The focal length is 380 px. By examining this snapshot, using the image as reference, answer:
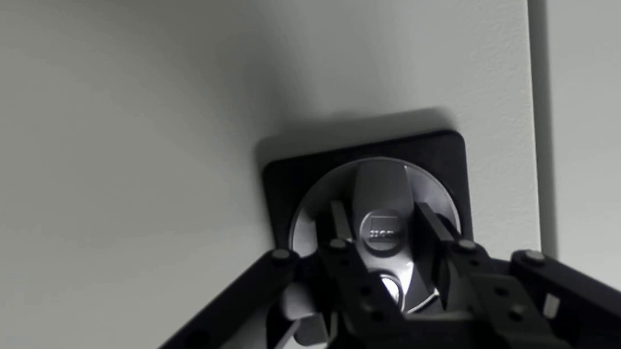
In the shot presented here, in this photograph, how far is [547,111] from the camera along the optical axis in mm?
173

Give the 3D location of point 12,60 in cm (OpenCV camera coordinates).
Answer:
(-12.3, -4.7, 15.6)

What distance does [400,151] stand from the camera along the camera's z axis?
0.166 metres

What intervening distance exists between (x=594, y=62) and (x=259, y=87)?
0.471 feet

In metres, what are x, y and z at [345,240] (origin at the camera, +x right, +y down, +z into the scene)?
(0.012, 0.023, 0.129)

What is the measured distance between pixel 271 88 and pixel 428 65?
2.63 inches

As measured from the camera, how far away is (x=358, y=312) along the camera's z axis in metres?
0.087

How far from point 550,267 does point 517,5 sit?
4.35 inches

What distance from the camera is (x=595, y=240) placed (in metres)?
0.186

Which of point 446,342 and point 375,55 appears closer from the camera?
point 446,342

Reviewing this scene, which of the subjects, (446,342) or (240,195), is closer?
(446,342)

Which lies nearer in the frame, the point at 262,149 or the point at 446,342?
the point at 446,342

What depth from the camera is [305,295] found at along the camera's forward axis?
0.119 metres

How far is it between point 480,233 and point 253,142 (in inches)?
4.47

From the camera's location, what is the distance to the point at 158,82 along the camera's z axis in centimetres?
16.1

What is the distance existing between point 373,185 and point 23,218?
0.516 feet

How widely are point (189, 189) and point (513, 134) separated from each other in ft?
0.485

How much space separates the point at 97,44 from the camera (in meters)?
0.157

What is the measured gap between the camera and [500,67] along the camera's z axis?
0.548 feet

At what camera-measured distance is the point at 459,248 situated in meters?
0.126

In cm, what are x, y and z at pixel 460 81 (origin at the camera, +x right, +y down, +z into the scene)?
(6.4, -4.0, 16.6)
